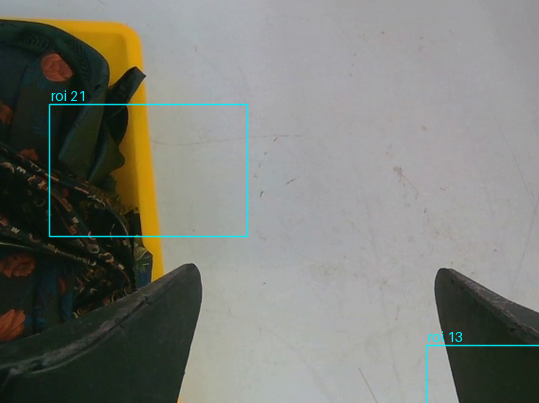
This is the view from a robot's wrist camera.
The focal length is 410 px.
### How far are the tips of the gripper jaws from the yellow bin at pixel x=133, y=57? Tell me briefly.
approx 27.6 cm

